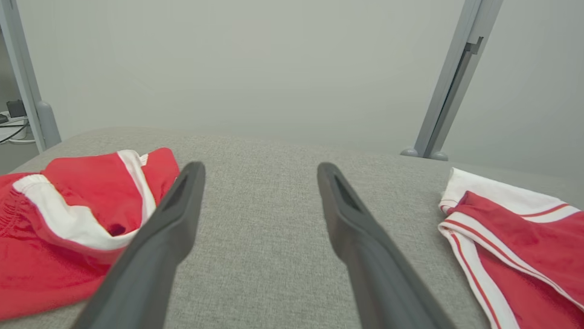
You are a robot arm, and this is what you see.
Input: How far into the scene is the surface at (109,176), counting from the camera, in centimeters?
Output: 25.1 cm
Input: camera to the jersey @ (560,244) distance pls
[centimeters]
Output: 26.1 cm
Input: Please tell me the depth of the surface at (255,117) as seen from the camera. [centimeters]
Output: 71.0 cm
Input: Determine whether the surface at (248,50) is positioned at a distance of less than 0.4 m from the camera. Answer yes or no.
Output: no
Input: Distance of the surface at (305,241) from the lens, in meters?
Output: 0.251 m
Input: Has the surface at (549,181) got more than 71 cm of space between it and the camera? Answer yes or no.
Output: no
